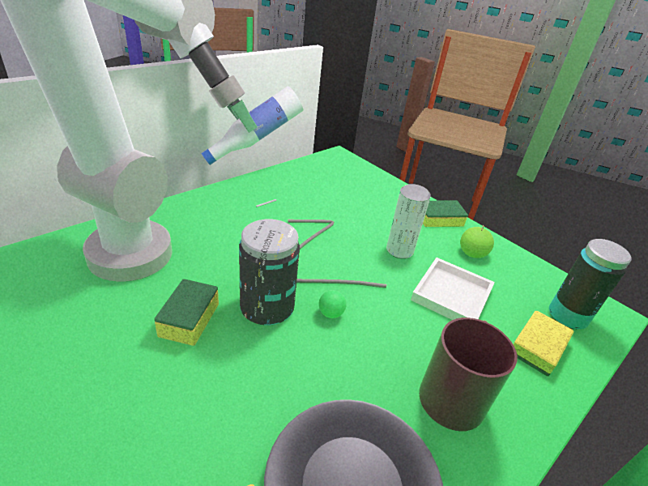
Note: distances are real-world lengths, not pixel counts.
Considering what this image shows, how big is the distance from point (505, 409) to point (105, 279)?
61.6 cm

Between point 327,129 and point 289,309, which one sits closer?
point 289,309

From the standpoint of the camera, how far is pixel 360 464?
1.625 ft

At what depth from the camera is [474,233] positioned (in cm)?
81.0

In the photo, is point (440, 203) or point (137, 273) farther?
point (440, 203)

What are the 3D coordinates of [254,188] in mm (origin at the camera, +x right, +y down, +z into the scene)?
(-153, -120, 957)

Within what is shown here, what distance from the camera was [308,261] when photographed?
0.778 meters

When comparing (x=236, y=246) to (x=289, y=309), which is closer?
(x=289, y=309)

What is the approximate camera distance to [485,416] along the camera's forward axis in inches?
22.27

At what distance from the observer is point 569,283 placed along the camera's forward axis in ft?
2.249

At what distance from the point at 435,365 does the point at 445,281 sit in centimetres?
26.7

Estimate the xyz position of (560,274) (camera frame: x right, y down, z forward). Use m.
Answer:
(0.448, 0.061, 0.824)

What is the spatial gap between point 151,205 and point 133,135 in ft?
1.044

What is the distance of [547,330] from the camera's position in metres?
0.664

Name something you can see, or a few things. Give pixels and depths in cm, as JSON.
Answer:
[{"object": "sponge", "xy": [187, 312], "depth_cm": 60.3}, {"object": "can", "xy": [407, 220], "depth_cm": 75.6}, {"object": "jar", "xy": [589, 283], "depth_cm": 65.4}]

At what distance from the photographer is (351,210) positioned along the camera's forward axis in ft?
3.044

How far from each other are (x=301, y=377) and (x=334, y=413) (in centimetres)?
7.4

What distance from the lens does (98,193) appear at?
59.9cm
